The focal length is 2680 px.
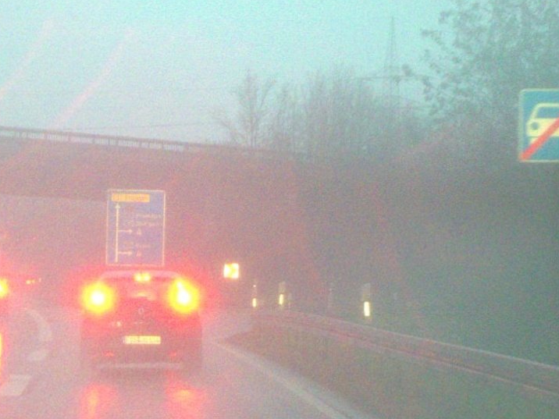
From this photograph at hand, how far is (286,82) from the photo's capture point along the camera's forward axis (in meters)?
22.0

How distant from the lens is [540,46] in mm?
21981

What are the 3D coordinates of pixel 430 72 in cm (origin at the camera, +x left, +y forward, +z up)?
(-124, 2203, 111)

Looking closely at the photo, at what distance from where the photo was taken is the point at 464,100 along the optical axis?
72.4ft

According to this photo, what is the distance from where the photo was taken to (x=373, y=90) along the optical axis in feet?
72.3

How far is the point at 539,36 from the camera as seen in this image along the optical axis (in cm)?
2197

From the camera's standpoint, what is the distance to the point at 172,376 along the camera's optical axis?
35.4 meters

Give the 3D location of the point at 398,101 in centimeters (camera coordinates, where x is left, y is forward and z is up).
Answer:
(-97, 2203, 88)

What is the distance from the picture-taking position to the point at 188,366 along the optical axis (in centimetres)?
3552

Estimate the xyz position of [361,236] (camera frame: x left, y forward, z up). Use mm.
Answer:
(-677, 22033, -225)

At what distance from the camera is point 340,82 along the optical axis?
22.0 m

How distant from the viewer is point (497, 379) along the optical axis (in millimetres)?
22039
